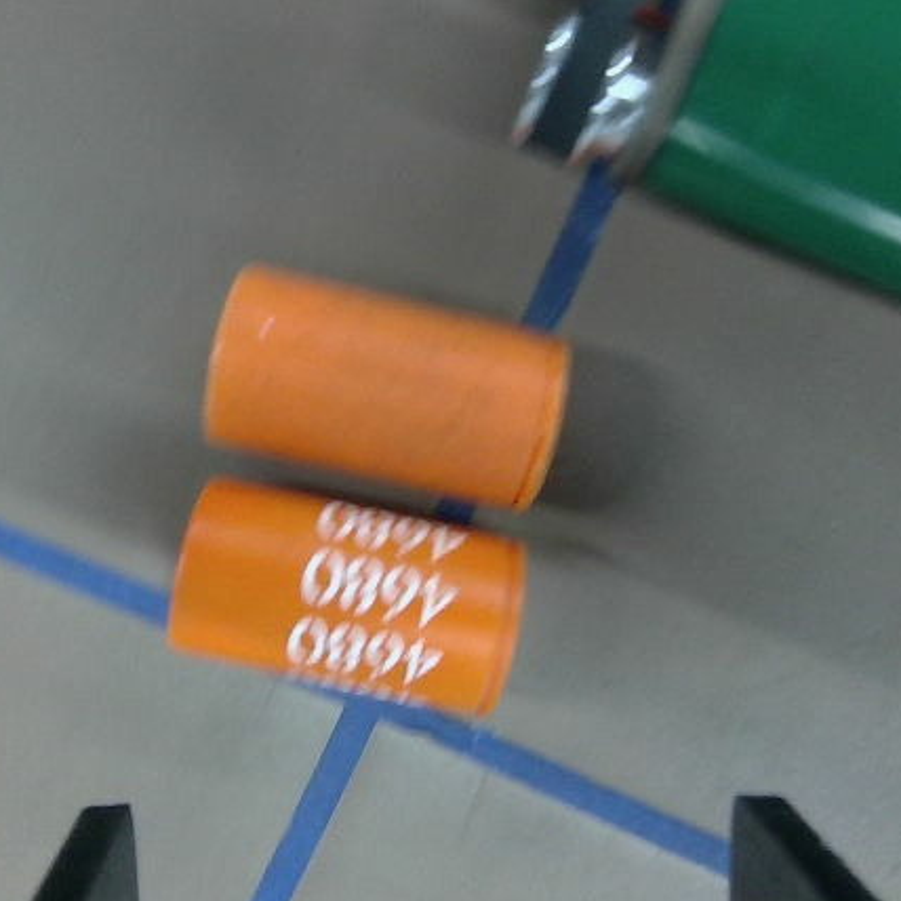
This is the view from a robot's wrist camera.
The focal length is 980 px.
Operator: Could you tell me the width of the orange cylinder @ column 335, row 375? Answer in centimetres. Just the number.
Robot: 4.3
